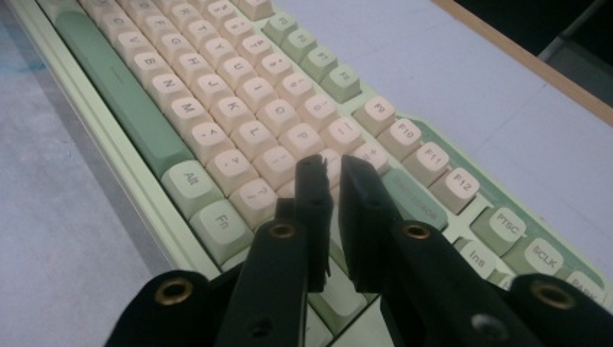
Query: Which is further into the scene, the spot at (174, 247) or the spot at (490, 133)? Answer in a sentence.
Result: I'd go with the spot at (490, 133).
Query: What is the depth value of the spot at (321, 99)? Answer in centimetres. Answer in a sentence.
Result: I'd say 16.8 cm.
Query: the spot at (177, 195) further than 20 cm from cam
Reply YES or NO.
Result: NO
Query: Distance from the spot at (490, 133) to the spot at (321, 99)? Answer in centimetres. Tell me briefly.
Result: Approximately 16.1 cm.
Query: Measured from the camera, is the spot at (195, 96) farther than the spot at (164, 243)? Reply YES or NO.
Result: YES
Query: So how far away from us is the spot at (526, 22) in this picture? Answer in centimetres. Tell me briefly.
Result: Approximately 133.5 cm.
